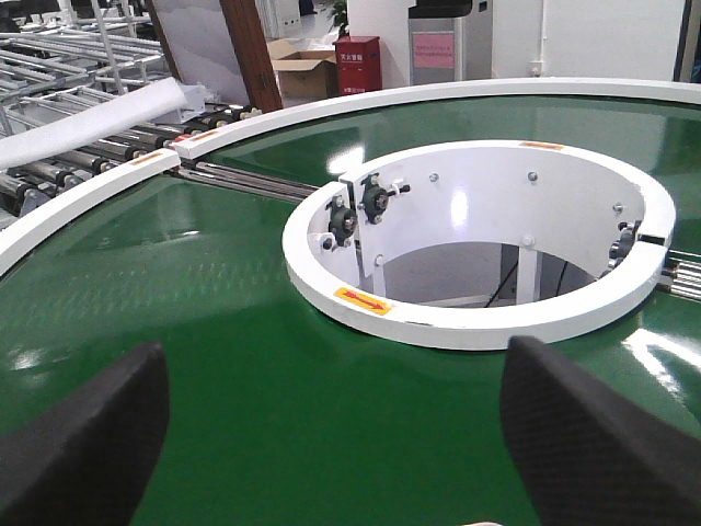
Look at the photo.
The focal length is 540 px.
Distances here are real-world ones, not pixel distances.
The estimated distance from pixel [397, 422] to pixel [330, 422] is 7.0 centimeters.
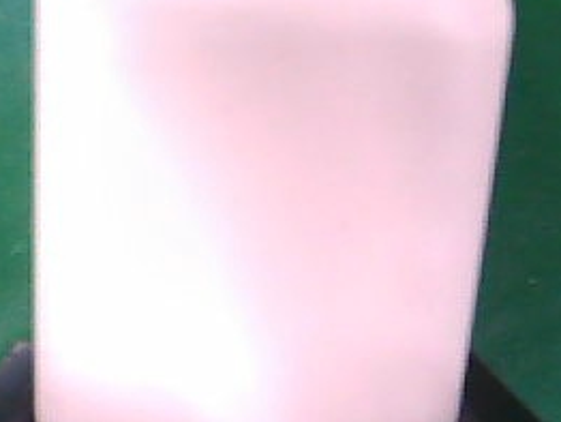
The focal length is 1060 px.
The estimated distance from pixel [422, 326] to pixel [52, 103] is 4.0 centimeters.
